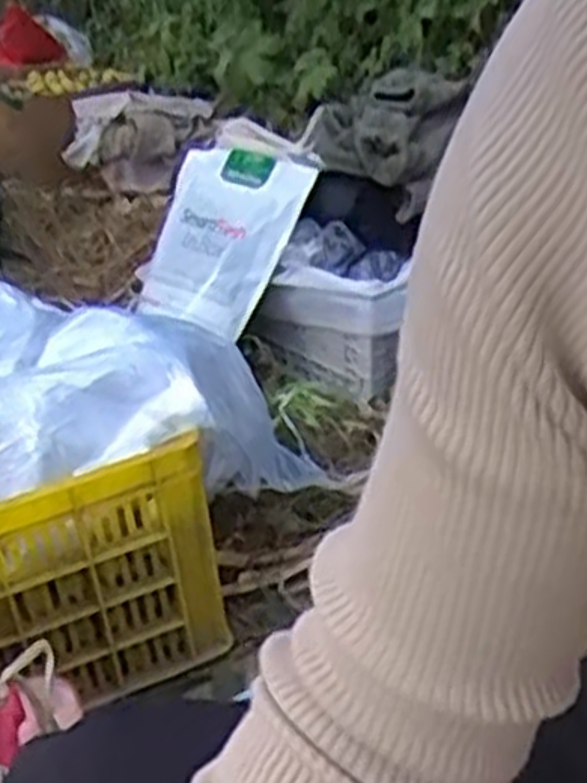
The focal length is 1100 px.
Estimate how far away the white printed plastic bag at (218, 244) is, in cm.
178.4
